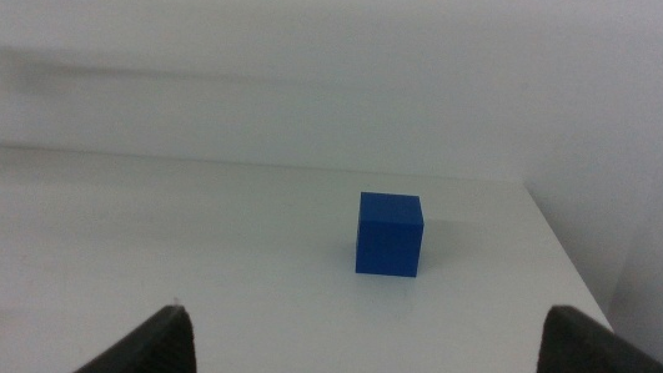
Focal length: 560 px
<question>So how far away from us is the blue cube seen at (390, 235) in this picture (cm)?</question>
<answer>~44.0 centimetres</answer>
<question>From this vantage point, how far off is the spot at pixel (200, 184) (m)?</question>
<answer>~0.591 metres</answer>
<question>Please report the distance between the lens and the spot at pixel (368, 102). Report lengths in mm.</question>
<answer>~622 millimetres</answer>
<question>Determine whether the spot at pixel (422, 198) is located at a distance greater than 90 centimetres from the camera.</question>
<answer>no</answer>
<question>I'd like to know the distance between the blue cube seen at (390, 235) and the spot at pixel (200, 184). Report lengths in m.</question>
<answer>~0.240 metres</answer>
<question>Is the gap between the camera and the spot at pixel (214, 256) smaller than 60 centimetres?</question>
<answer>yes</answer>
